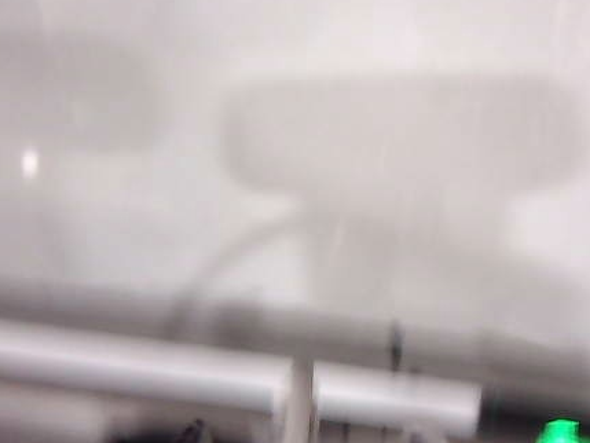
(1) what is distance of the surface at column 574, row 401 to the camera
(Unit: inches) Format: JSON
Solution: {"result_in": 7.2}
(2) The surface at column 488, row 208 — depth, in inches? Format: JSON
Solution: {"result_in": 5.9}
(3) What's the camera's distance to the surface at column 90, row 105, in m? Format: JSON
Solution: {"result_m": 0.155}
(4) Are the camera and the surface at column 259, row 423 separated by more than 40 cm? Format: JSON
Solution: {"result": false}
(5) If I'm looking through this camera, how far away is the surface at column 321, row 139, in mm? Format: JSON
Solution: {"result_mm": 147}
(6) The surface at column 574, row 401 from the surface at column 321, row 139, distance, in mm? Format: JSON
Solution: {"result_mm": 111}
